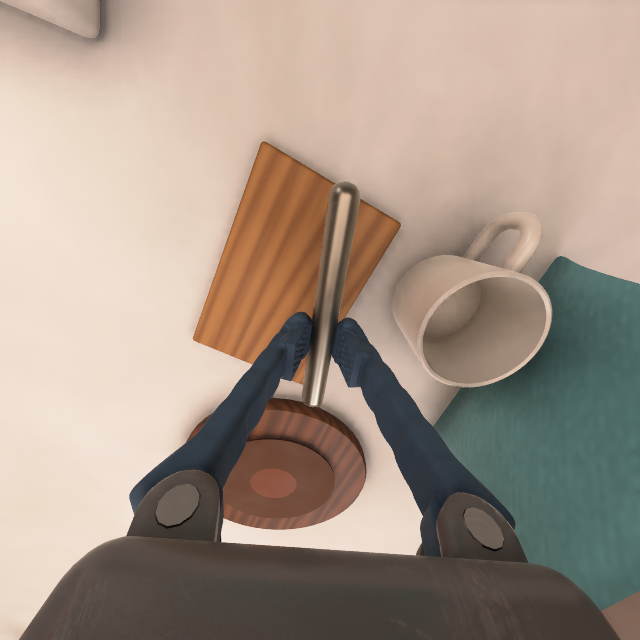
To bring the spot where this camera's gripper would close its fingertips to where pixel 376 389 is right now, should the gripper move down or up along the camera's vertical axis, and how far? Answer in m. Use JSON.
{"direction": "down", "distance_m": 0.024}

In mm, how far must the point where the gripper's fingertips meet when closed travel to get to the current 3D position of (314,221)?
90

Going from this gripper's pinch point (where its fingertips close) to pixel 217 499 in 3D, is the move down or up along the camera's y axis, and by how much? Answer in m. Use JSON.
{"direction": "down", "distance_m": 0.033}

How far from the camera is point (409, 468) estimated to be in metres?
0.093

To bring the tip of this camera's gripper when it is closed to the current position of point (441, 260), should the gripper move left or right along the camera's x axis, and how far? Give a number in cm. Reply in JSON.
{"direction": "right", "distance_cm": 9.3}

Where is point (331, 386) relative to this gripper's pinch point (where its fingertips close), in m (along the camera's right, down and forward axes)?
(0.011, 0.062, 0.092)

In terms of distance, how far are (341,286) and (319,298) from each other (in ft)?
0.052

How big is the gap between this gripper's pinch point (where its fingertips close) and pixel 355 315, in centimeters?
6.8

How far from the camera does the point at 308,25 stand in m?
0.153

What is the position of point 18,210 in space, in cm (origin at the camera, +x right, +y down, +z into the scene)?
(-23.9, -8.7, 19.5)

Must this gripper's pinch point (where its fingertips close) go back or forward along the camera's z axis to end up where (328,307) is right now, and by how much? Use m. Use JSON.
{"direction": "back", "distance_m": 0.020}

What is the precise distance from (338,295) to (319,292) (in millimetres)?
12

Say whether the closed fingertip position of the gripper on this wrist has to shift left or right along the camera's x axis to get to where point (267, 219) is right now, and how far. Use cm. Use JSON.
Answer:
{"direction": "left", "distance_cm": 4.2}

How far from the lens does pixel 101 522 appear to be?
0.371 m

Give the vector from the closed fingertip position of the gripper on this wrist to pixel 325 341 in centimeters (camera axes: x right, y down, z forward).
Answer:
(0.2, 0.4, -1.0)

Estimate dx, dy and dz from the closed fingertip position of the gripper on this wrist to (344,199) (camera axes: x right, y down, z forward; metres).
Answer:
(0.012, -0.075, -0.045)

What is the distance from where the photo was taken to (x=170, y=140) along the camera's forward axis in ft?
0.579

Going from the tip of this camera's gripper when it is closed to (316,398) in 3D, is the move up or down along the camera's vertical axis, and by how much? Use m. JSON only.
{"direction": "down", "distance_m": 0.049}

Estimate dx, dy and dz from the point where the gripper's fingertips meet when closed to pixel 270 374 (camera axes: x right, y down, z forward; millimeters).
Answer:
(-25, 15, -60)

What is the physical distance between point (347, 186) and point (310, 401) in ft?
0.482
